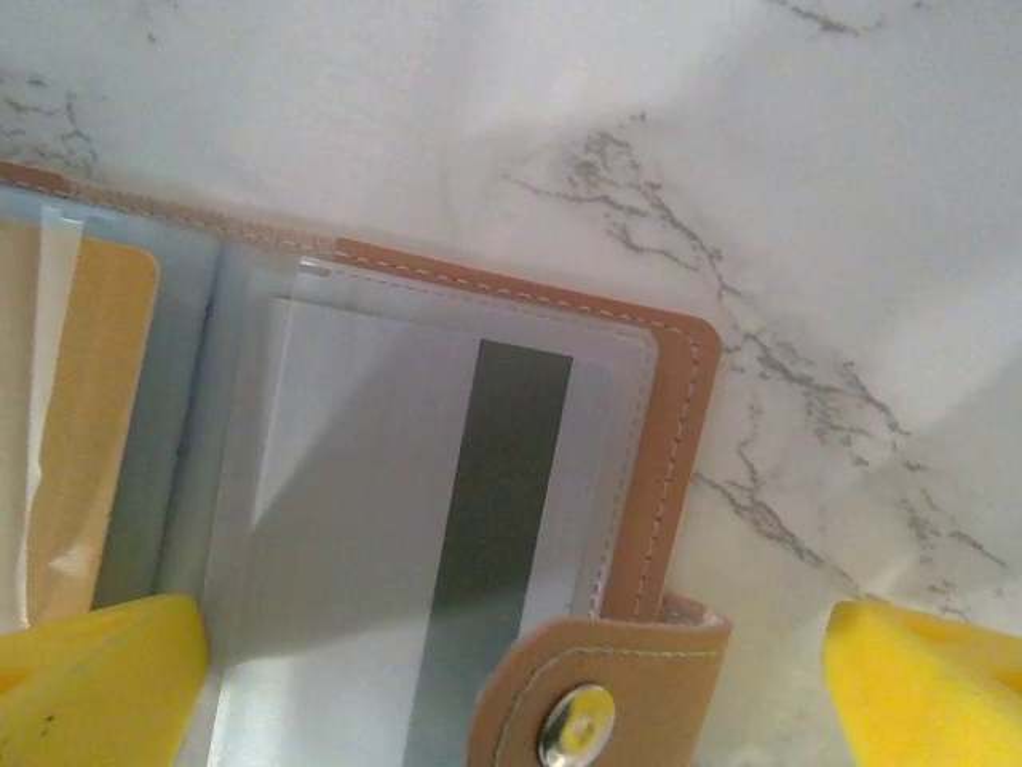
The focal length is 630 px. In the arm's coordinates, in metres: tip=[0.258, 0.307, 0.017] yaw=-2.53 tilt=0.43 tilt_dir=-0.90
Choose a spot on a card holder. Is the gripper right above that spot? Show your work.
Card holder: pixel (420, 510)
Spot straight below the gripper: (514, 631)
Gap right in the picture ≈ -0.012 m
Gap up in the picture ≈ 0.019 m
Picture right, in the arm's axes = (cos(yaw), sin(yaw)) = (cos(-2.53), sin(-2.53)) = (-0.819, -0.574)
Picture up, in the arm's axes = (-sin(yaw), cos(yaw)) = (0.574, -0.819)
Move = gap right × picture right + gap up × picture up = -0.012 × (-0.819, -0.574) + 0.019 × (0.574, -0.819) = (0.021, -0.009) m
New position = tip + move = (0.258, 0.307) + (0.021, -0.009) = (0.279, 0.298) m
Distance to move = √(0.021² + (-0.009)²) = 0.023 m
Lined up (within 0.02 m)? 0.023 ≥ 0.02, so no
